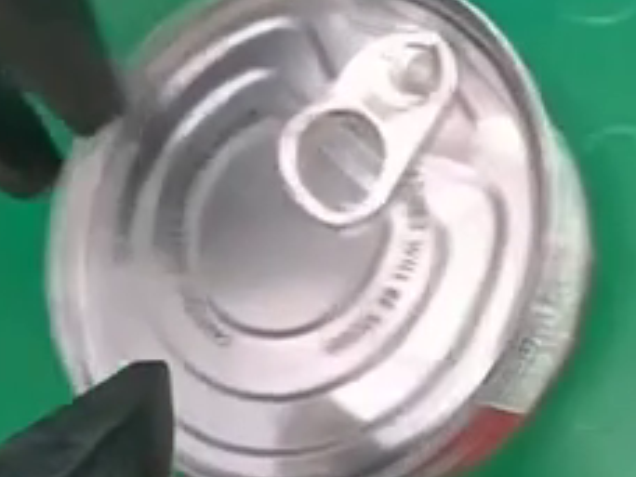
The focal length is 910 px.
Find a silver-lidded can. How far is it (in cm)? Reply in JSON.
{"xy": [322, 235], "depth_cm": 13.6}
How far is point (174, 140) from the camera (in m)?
0.15
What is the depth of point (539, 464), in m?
0.15
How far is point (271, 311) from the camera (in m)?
0.14
